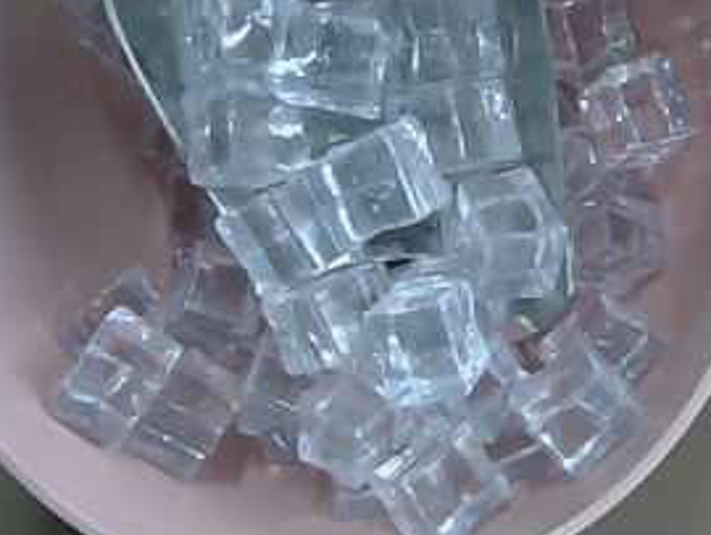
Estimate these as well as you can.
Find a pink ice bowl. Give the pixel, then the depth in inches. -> (x=22, y=180), 12.8 inches
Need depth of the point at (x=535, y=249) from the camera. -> Approximately 11.0 inches
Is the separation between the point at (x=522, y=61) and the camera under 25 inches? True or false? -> True
